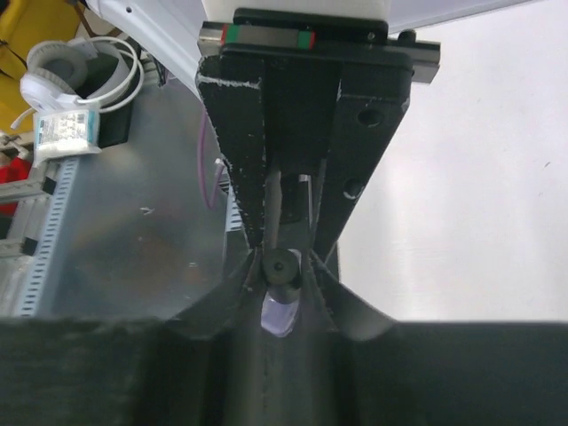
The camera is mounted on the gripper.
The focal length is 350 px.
| closest to lens, the spot at <462, 216> or the spot at <148, 173> | spot at <462, 216> |
| the spot at <343, 80> vs the spot at <193, 207> nearer | spot at <343, 80> |
| the spot at <55, 246> distance to camera (cm) | 60 |
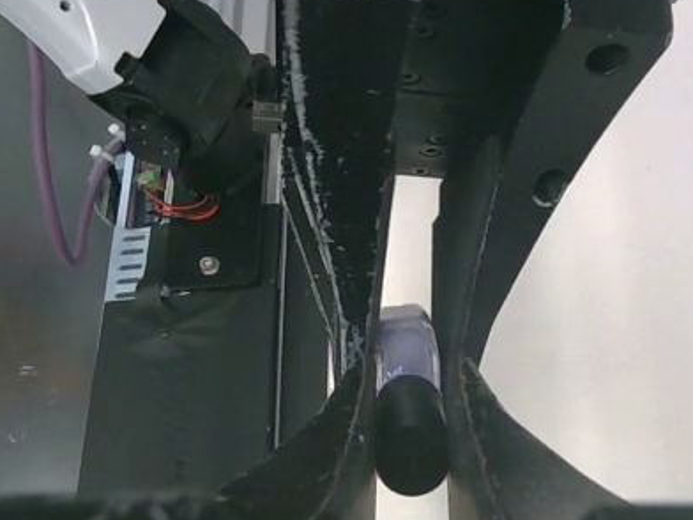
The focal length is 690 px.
| closest to lens, the spot at <522, 478> or the spot at <271, 441> | spot at <522, 478> |
| the spot at <411, 163> vs the spot at <41, 308> nearer | spot at <411, 163> |
| the spot at <674, 466> distance to camera (cm) | 39 |
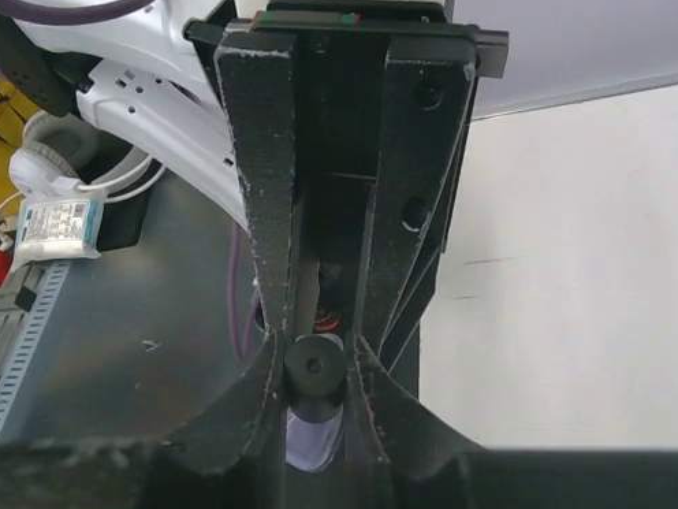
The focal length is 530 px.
| closest to lens, the spot at <596, 437> or the spot at <432, 376> | spot at <596, 437> |
| the spot at <532, 375> vs the spot at <581, 55> nearer | spot at <532, 375> |
| the spot at <591, 51> distance to camera (cm) | 66 |
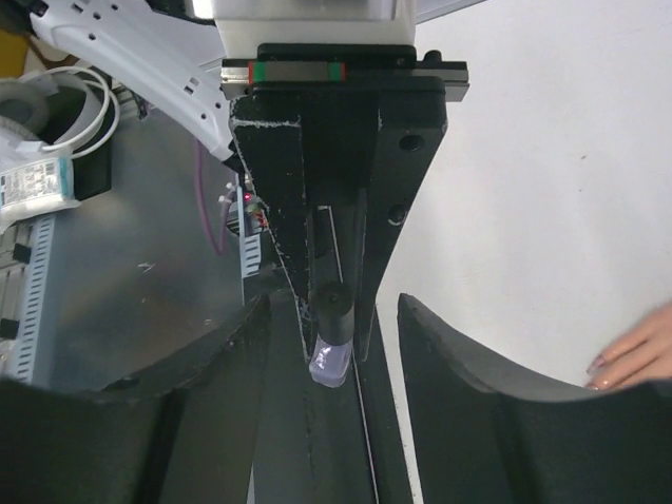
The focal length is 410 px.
| closest to lens, the spot at <652, 167> or the spot at <90, 32> | spot at <90, 32> |
| the spot at <416, 426> vs the spot at <402, 392> nearer | spot at <416, 426> |
| the spot at <460, 239> distance to camera (cm) | 48 |
